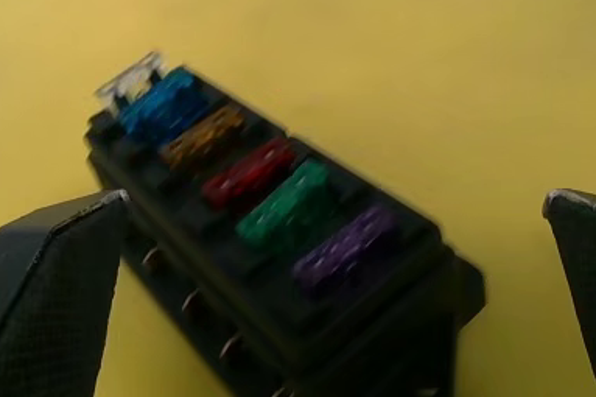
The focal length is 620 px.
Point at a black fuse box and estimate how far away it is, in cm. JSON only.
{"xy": [341, 361], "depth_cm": 10.3}
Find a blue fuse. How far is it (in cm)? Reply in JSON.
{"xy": [173, 105], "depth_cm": 15.6}
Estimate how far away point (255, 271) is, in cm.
11.4
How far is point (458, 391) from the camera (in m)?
0.113
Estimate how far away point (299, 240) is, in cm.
11.7
